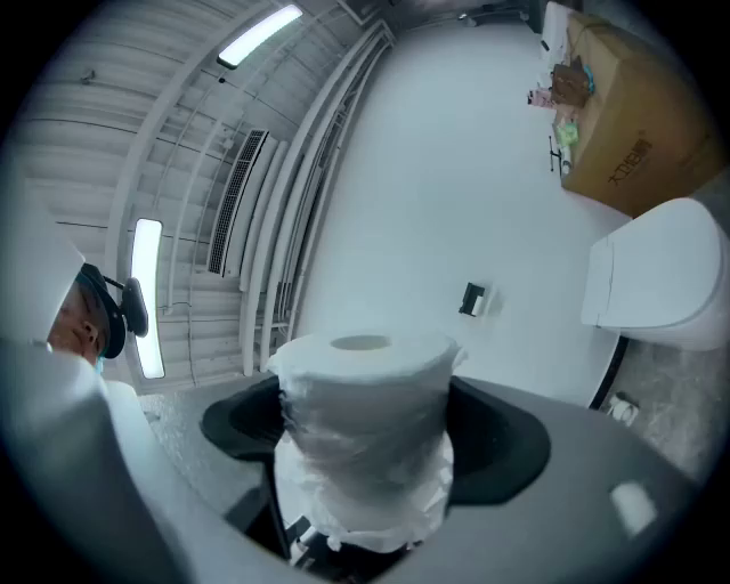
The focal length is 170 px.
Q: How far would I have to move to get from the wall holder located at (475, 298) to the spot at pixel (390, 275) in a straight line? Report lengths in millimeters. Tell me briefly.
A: Approximately 618 mm.
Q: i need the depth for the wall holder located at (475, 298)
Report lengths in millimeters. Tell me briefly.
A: Close to 936 mm.
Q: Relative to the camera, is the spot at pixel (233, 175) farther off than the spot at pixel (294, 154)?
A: no
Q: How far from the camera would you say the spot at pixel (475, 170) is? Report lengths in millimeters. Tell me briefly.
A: Approximately 951 mm.
